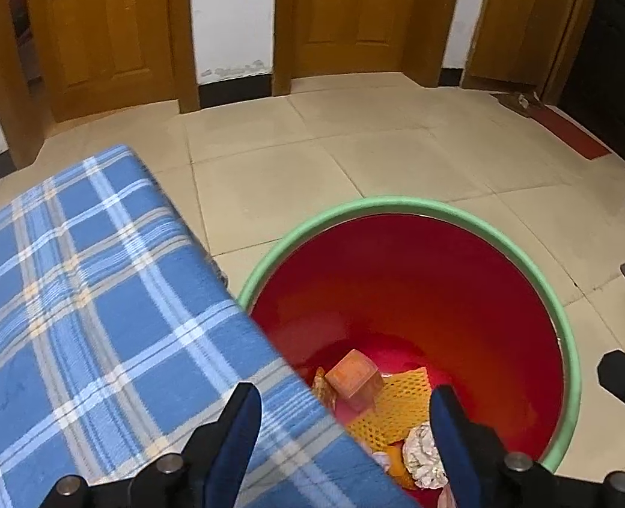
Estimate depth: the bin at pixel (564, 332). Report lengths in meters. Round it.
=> 0.21
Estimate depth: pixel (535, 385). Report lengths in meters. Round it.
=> 0.23
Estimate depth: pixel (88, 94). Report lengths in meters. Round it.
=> 1.55
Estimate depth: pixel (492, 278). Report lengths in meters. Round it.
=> 0.28
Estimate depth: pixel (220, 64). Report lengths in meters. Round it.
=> 1.49
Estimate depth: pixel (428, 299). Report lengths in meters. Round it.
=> 0.35
